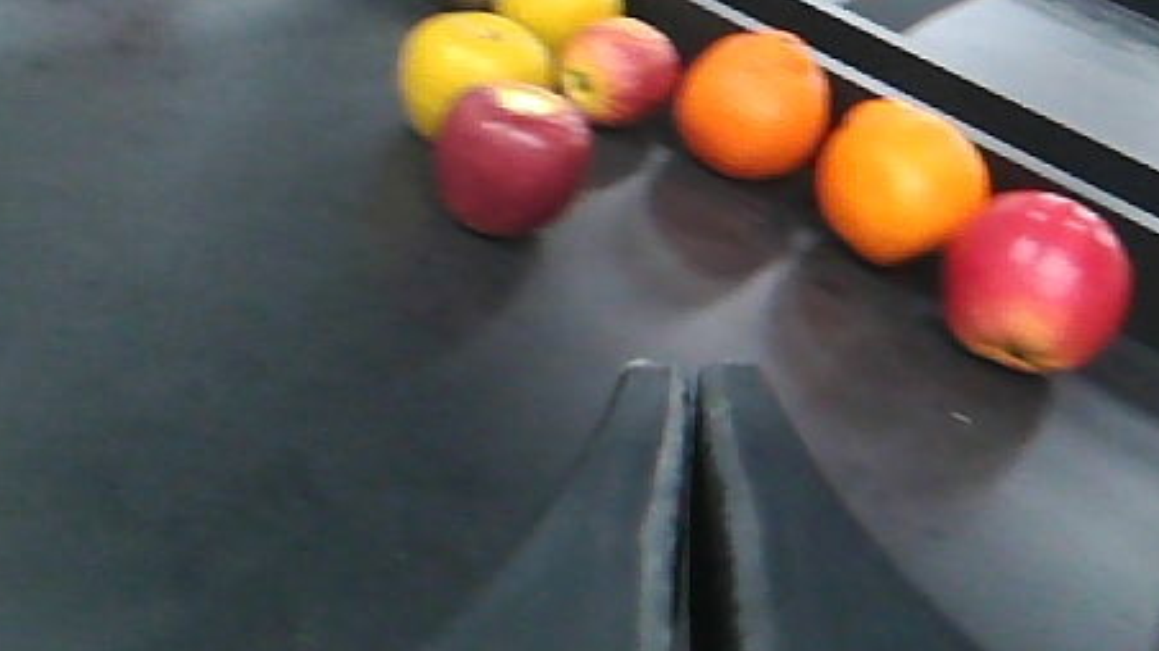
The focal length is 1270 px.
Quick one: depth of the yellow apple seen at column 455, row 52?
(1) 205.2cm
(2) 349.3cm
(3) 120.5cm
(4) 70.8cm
4
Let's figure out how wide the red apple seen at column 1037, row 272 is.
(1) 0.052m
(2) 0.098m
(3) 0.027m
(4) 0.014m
2
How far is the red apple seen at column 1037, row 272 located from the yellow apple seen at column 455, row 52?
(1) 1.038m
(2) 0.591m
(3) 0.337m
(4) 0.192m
3
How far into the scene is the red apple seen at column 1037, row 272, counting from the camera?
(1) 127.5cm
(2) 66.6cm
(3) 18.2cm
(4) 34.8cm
2
